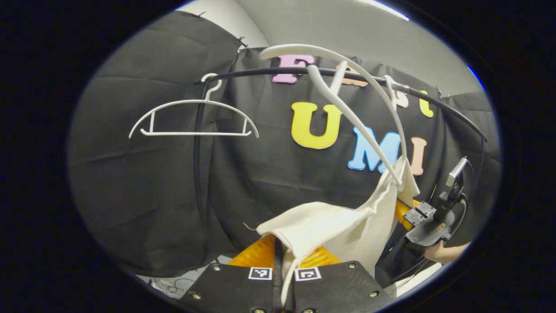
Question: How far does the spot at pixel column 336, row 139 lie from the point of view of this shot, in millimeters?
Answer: Around 733 millimeters.

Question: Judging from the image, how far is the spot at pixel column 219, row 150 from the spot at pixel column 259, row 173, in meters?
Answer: Around 0.286 meters.

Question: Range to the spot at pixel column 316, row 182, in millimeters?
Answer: Around 765 millimeters.

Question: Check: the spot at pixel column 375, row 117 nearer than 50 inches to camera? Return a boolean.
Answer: True

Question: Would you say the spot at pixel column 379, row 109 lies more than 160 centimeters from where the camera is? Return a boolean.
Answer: False

